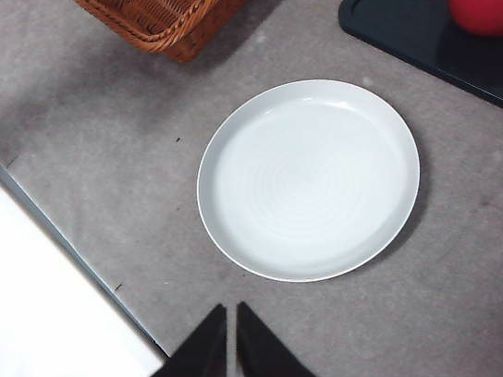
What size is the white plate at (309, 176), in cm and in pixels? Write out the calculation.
Physical size ≈ 18.4 cm
Edge pixels: (198, 181), (418, 181)
Size in pixels = 418 − 198 = 220 px
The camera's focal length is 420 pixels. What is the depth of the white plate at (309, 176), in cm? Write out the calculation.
Distance from the camera = focal length × physical size ÷ size in pixels = 420 × 18.4 ÷ 220 = 35.1 cm
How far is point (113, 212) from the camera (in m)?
0.422
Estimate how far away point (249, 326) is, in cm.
10.4
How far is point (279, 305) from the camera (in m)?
0.338
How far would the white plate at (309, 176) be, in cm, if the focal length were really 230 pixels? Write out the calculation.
Distance from the camera = focal length × physical size ÷ size in pixels = 230 × 18.4 ÷ 220 = 19.2 cm
